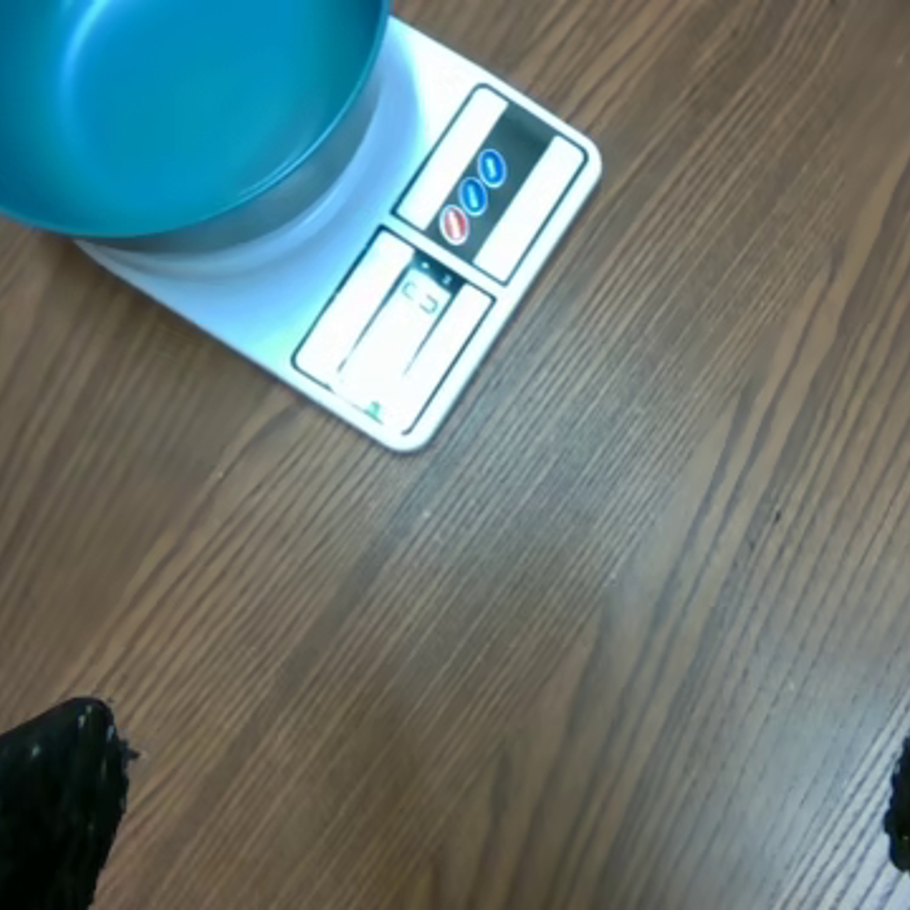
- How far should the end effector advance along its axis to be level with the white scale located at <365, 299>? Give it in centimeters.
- 25.0 centimeters.
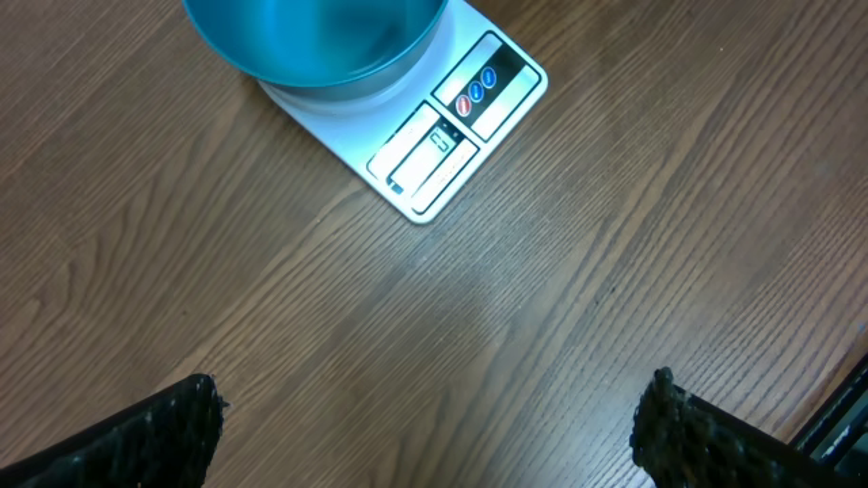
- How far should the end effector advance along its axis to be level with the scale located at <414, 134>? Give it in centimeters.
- 25.6 centimeters.
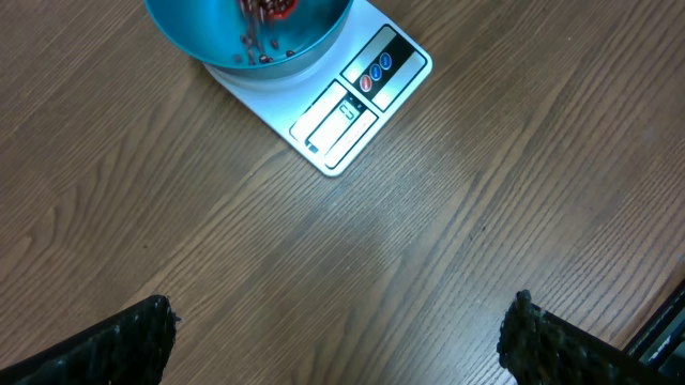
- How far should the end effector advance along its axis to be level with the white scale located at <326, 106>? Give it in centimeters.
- 25.6 centimeters.
